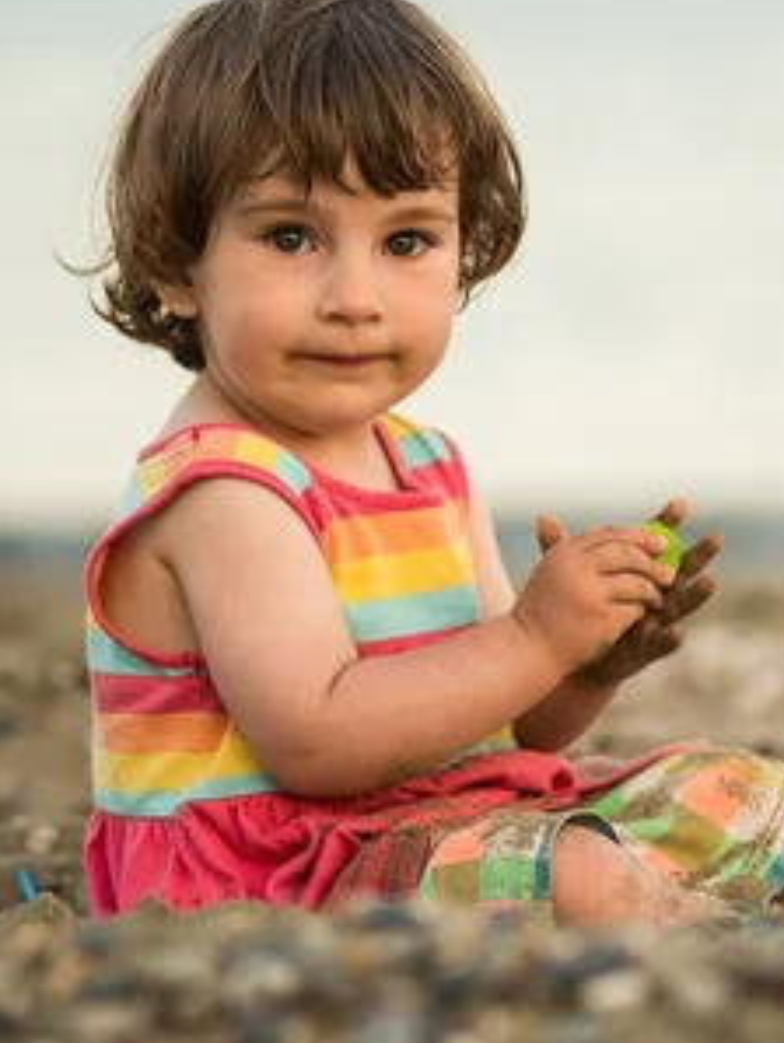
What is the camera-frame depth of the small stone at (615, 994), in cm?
288.3
